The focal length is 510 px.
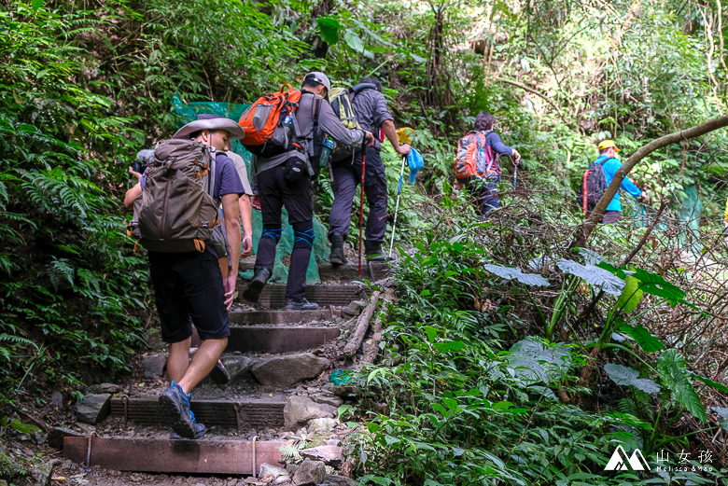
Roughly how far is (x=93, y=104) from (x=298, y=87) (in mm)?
3489

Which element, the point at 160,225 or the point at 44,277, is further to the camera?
the point at 44,277

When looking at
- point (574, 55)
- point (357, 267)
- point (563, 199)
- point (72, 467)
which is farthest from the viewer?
point (574, 55)

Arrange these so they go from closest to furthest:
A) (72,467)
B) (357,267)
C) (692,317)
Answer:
(72,467), (692,317), (357,267)

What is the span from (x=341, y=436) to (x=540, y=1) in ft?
18.8

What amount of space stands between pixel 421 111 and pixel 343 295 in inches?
248

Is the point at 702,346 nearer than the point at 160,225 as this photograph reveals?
No

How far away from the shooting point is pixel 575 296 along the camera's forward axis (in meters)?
4.07

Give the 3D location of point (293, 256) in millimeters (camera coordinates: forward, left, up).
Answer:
(4938, 676, -125)

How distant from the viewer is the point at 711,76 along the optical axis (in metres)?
10.2

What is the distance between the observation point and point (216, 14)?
6.86m

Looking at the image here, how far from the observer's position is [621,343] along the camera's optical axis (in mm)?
3812

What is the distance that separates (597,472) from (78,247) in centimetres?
456

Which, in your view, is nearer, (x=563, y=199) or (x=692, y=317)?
(x=692, y=317)

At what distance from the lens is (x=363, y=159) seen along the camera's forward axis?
5727 millimetres

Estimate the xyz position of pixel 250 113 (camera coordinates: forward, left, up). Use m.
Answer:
(4.84, 1.07, 1.22)

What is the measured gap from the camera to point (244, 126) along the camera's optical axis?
4.78 meters

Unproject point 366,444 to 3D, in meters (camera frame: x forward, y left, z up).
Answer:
(2.85, -0.01, -1.12)

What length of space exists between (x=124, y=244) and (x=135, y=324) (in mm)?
969

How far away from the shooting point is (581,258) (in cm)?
412

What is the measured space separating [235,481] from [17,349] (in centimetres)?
213

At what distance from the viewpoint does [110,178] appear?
5.72 m

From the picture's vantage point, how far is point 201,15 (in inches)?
269
